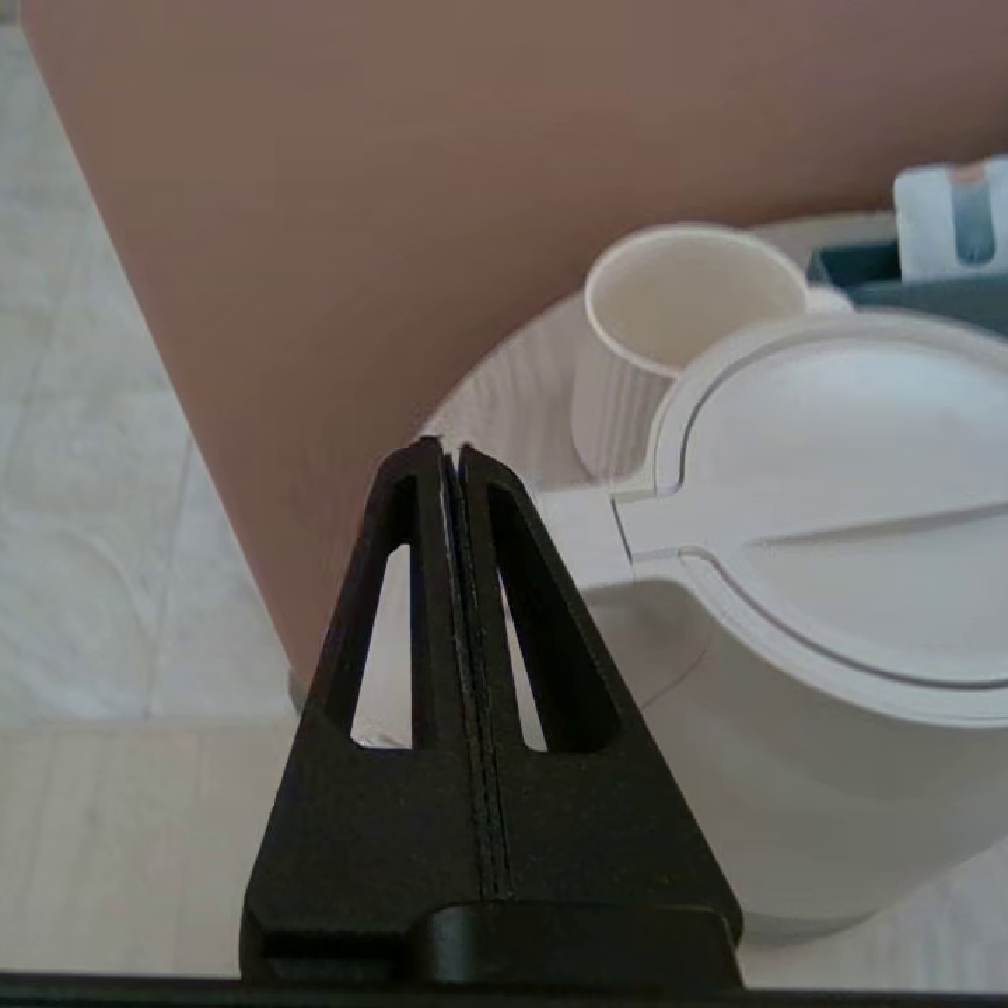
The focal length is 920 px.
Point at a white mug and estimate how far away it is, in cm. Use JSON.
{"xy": [690, 282], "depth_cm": 41.8}
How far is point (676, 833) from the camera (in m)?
0.077
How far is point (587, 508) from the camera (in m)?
0.221
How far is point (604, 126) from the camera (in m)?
0.508
